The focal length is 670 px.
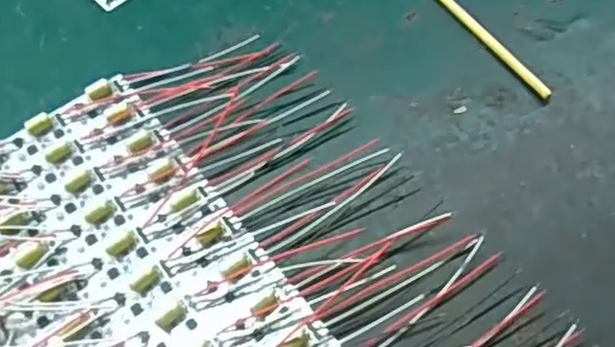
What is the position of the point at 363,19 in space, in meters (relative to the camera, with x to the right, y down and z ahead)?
(0.033, -0.091, 0.393)

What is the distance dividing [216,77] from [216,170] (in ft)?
0.188

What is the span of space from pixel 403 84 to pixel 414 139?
0.122 ft

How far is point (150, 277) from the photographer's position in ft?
1.056

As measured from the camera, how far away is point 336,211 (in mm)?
331

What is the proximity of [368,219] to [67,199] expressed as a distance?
15.1cm

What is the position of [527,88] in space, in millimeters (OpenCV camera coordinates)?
(119, -46, 353)

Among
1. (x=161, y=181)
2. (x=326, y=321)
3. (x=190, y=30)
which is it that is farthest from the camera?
(x=190, y=30)

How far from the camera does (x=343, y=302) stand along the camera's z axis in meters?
0.308

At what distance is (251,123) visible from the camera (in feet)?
1.180

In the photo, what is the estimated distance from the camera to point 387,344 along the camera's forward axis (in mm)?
296

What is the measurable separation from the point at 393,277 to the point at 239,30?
17.8cm

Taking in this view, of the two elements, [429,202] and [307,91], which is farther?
[307,91]

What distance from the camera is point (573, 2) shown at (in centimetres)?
38.2

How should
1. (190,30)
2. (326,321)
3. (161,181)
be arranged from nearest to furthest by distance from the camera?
(326,321)
(161,181)
(190,30)

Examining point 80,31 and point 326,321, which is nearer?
point 326,321

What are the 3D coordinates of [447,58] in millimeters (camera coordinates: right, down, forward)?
(79, -64, 371)

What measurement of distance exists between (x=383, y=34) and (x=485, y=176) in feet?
0.354

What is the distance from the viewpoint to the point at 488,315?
0.297 metres

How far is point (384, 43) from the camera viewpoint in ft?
1.254

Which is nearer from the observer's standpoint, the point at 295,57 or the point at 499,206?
the point at 499,206

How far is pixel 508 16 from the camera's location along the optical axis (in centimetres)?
38.4

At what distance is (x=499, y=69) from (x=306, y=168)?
12.1 centimetres
